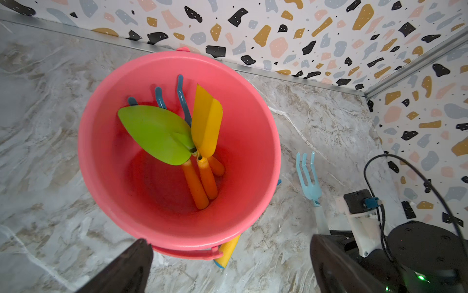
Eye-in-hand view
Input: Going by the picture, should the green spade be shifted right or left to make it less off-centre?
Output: right
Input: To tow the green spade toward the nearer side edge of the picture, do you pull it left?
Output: yes
